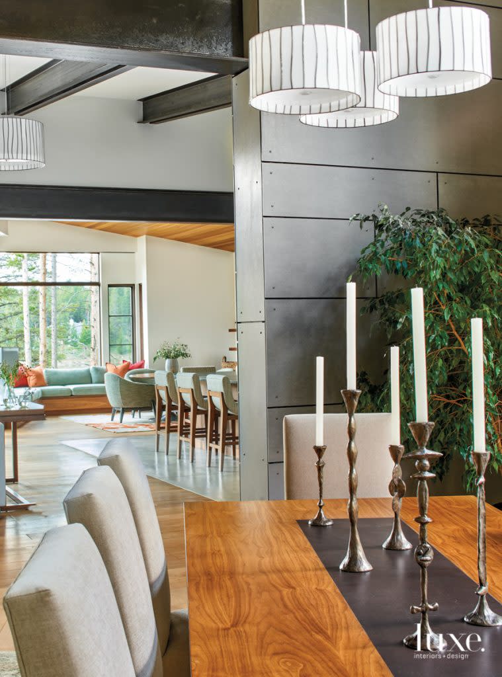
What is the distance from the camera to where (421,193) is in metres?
4.67

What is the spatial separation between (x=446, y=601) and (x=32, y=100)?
21.1 ft

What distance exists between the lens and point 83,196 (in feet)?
24.3

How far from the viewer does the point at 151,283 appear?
46.0ft

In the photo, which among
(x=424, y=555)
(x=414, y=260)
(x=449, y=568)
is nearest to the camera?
(x=424, y=555)

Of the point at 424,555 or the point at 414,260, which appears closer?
the point at 424,555

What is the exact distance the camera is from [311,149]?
4.44 m

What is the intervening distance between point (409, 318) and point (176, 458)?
4.90 m

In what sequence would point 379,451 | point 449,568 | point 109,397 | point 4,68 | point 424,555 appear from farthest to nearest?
1. point 109,397
2. point 4,68
3. point 379,451
4. point 449,568
5. point 424,555

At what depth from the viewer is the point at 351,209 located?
452 centimetres

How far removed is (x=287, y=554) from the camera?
191 cm

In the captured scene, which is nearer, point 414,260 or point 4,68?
point 414,260

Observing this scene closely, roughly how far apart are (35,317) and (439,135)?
37.0ft

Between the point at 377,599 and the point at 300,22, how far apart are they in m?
3.62

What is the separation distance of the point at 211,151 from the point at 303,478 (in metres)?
5.83

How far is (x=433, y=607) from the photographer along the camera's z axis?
4.46 ft

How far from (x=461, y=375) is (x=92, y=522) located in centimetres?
287

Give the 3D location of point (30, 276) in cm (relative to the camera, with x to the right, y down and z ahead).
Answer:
(-423, -119, 1452)

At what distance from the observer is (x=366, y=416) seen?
2.86 m

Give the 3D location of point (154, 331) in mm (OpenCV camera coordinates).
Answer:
(-1796, -129, 14070)

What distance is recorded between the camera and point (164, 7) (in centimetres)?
425

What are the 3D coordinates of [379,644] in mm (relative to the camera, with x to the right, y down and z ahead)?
(227, 542, 1338)

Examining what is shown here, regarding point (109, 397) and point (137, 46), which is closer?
point (137, 46)
